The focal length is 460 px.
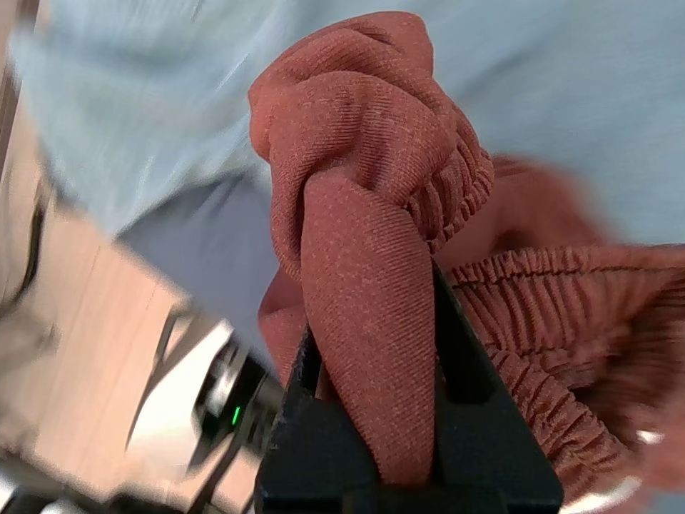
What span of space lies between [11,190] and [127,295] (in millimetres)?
568

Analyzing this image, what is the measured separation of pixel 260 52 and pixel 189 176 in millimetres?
116

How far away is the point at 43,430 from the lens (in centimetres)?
170.6

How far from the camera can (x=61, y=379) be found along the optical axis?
1.616 metres

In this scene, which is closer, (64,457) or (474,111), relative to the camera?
(474,111)

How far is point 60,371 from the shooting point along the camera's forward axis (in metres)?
1.611

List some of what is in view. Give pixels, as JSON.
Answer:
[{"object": "brown garment", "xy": [367, 178]}]

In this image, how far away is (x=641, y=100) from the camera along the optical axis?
0.234m

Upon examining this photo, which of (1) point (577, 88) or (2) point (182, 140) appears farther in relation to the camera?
(2) point (182, 140)

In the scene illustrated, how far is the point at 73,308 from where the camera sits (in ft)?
5.006

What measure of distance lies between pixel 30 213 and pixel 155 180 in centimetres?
143.8

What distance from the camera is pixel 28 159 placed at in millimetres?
1456

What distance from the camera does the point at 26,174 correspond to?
4.865 ft

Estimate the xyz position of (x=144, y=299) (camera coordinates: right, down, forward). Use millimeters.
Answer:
(-603, 129, 1394)

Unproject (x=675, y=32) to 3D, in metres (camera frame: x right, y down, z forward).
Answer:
(0.161, -0.108, 0.220)

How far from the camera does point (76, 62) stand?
1.191 feet

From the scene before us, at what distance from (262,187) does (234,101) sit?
64 millimetres

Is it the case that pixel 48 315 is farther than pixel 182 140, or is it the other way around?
pixel 48 315
